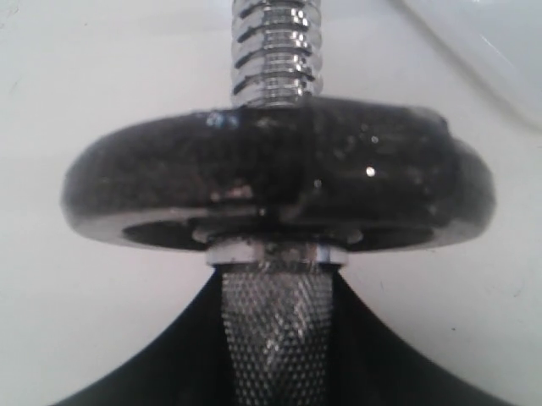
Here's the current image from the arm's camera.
| viewer distance to the point at 117,335 | 0.20 meters |
| distance camera to the point at 425,341 | 0.17 meters |
| Euclidean distance the point at 108,34 to the point at 536,326 | 0.27 meters |
| the point at 50,374 camera distance | 0.20 meters |
| depth excess of the point at 64,299 over the point at 536,326 | 0.06 meters |
| the point at 108,34 camera distance | 0.27 meters |
